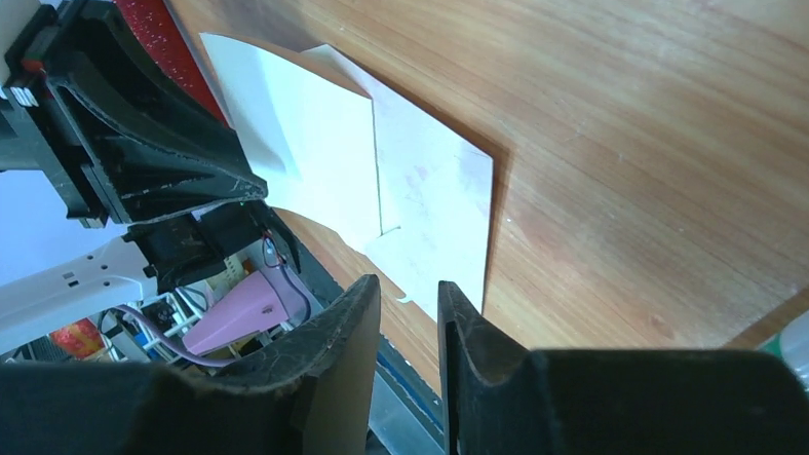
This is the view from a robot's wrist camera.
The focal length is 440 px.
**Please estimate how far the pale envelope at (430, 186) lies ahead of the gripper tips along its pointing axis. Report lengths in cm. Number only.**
6.6

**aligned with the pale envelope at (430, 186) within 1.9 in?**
Yes.

